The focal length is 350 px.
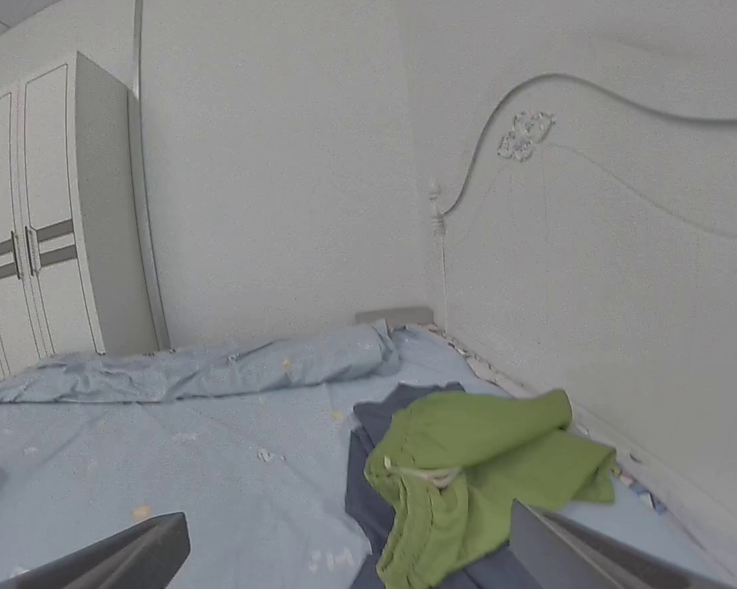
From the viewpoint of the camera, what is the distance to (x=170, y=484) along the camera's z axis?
1.543 ft

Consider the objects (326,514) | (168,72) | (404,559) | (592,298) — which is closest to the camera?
(404,559)

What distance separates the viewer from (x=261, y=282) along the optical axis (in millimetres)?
1873

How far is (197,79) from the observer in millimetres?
1696

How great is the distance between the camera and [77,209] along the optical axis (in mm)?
1247

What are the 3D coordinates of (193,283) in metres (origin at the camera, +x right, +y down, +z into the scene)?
(-0.987, -0.082, 1.836)

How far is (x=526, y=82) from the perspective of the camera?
0.620 meters

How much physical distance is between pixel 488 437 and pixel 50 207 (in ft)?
6.273

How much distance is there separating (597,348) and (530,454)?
0.221m

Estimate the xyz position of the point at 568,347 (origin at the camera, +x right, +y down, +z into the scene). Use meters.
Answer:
(0.374, 0.090, 0.598)

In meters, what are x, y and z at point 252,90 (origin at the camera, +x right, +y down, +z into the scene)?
(-0.615, -1.148, 1.742)

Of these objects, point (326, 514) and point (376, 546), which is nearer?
point (376, 546)

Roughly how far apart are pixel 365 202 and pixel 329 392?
1.290 m

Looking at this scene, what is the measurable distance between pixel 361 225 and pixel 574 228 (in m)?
1.416

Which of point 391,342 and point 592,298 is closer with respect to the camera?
point 592,298

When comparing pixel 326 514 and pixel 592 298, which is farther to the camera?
pixel 592 298

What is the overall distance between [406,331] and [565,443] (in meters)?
0.914

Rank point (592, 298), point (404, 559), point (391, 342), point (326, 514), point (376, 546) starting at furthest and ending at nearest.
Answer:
point (391, 342), point (592, 298), point (326, 514), point (376, 546), point (404, 559)

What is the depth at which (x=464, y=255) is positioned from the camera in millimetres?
1103

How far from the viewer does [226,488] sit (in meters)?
0.466

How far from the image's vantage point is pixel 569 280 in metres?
0.585

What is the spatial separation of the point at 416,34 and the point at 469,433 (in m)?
1.660

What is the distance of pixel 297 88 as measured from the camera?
1766 mm
